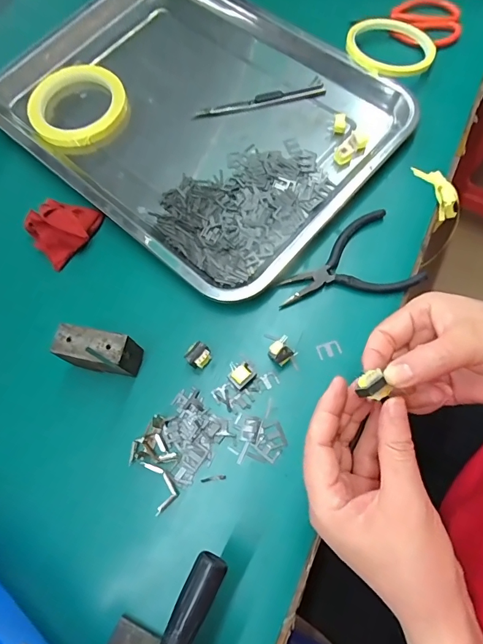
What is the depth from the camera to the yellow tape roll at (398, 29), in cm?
41.7
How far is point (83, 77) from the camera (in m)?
0.416
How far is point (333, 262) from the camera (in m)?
0.341
